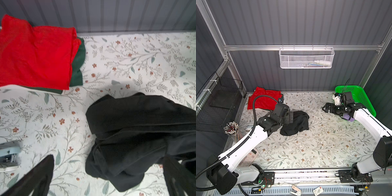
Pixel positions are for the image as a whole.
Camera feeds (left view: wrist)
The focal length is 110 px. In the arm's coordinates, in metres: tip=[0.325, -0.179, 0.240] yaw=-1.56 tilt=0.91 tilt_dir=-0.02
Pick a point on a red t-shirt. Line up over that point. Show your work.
Red t-shirt: at (27, 55)
Where the gripper would land: (102, 156)
Gap right in the picture ≈ -0.236 m
Gap up in the picture ≈ 0.260 m
Picture right, in the arm's axes = (cos(yaw), sin(yaw)) = (cos(-1.56), sin(-1.56)) = (0.011, -1.000)
Picture up, in the arm's axes = (-sin(yaw), cos(yaw)) = (1.000, 0.011)
Move = gap right · picture right + gap up · picture up = -0.236 · (0.011, -1.000) + 0.260 · (1.000, 0.011) = (0.257, 0.239) m
Target = tip + move = (0.325, -0.179) + (0.257, 0.239) = (0.582, 0.060) m
Length of the move = √(0.257² + 0.239²) = 0.351 m
Lined up before the move (within 0.02 m)? 0.351 ≥ 0.02, so no
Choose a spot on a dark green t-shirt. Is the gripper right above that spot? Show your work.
Dark green t-shirt: at (77, 68)
Where the gripper would land: (102, 156)
Gap right in the picture ≈ -0.088 m
Gap up in the picture ≈ 0.251 m
Picture right, in the arm's axes = (cos(yaw), sin(yaw)) = (cos(-1.56), sin(-1.56)) = (0.011, -1.000)
Picture up, in the arm's axes = (-sin(yaw), cos(yaw)) = (1.000, 0.011)
Move = gap right · picture right + gap up · picture up = -0.088 · (0.011, -1.000) + 0.251 · (1.000, 0.011) = (0.250, 0.091) m
Target = tip + move = (0.325, -0.179) + (0.250, 0.091) = (0.575, -0.088) m
Length of the move = √(0.250² + 0.091²) = 0.266 m
Lined up (within 0.02 m)? 0.266 ≥ 0.02, so no
